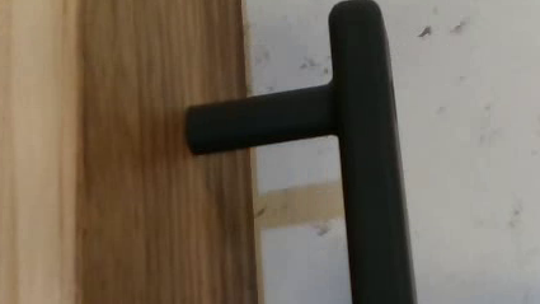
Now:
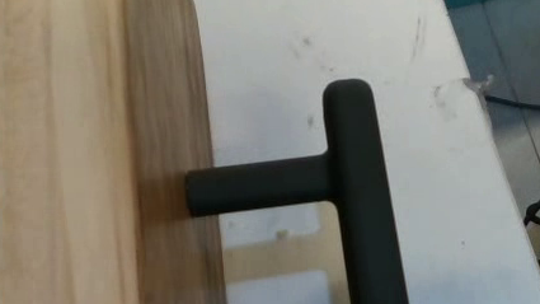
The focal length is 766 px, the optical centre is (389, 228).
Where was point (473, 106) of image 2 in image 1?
out of view
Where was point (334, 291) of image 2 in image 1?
out of view
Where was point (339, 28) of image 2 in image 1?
out of view
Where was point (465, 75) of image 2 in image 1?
out of view
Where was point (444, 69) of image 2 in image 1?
out of view
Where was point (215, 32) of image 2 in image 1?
out of view
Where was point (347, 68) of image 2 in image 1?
out of view
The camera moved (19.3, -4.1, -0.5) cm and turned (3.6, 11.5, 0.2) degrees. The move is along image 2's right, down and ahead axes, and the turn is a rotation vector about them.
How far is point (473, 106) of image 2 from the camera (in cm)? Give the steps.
Match in image 1: out of view, so can't triangulate
Depth: about 29.5 cm
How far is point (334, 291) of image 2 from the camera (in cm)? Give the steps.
Match in image 1: out of view, so can't triangulate
Depth: about 27.1 cm
